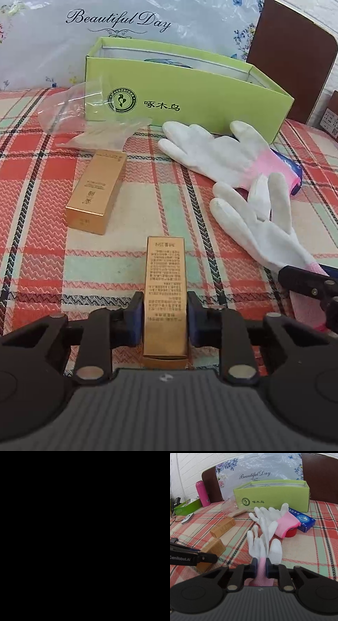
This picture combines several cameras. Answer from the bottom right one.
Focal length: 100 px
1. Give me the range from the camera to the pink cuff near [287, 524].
Roughly 8.1 in.
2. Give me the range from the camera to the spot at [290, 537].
Roughly 8.5 in.
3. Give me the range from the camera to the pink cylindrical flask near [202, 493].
Roughly 21.4 in.
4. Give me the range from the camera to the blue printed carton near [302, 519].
Roughly 9.2 in.
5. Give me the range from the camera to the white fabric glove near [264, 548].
Roughly 6.0 in.
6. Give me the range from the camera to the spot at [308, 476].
Roughly 12.5 in.
